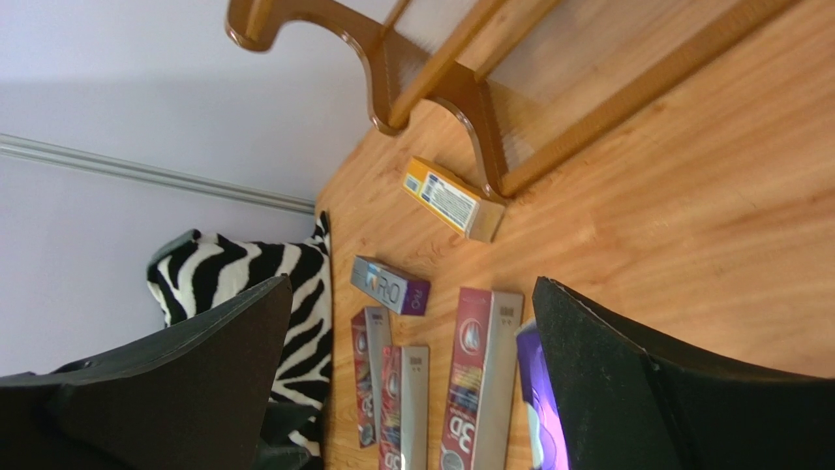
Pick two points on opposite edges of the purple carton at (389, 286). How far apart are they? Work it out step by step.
True size ≈ 5.6 cm
Edge pixels: (382, 303), (397, 268)
Size in pixels = √((397 - 382)² + (303 - 268)²) = 38 px
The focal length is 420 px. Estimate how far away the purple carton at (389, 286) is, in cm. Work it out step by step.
Distance = focal length × true size / size in pixels = 420 × 5.6 / 38 = 61.9 cm
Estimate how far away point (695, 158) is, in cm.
30.6
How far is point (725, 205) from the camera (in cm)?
28.4
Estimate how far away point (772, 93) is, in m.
0.272
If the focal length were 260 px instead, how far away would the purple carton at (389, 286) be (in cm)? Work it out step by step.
Distance = focal length × true size / size in pixels = 260 × 5.6 / 38 = 38.3 cm
